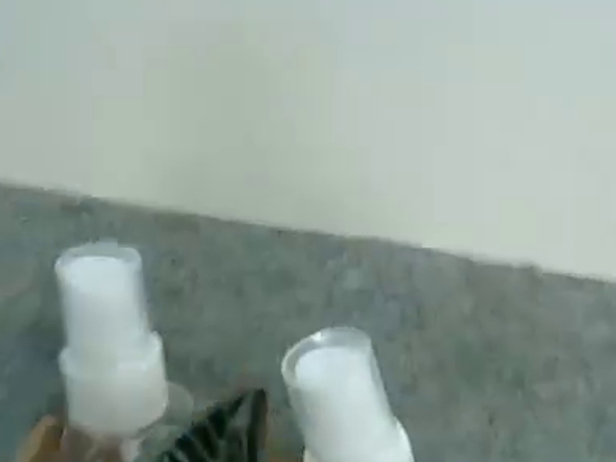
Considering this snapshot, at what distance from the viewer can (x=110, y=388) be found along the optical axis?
15.4 cm

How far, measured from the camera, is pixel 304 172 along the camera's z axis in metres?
0.347

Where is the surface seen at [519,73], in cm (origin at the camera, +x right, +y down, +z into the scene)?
(8.5, -6.3, 28.8)

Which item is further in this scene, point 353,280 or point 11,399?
point 353,280

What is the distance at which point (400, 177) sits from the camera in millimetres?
334

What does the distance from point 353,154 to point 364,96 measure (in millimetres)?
31

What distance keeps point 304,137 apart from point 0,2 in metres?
0.147

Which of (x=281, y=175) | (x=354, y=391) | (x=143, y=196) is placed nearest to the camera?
(x=354, y=391)

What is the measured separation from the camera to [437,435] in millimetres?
279

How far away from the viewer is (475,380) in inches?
11.70

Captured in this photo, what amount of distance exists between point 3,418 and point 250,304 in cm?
11.2

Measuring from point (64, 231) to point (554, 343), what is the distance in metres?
0.246

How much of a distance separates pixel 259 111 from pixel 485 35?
106 millimetres

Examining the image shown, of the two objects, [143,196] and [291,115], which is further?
[143,196]

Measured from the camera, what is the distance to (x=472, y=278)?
13.34 inches

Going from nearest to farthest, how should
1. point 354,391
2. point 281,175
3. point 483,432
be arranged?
point 354,391, point 483,432, point 281,175

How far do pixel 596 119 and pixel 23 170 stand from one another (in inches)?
11.42

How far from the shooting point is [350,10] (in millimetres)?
291

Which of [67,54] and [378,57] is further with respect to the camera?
[67,54]

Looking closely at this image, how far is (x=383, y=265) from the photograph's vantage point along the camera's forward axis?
347 millimetres

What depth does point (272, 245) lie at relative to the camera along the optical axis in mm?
360

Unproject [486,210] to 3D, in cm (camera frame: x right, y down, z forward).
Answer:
(8.4, -1.0, 33.3)

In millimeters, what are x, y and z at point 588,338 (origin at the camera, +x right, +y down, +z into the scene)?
(124, 48, 311)
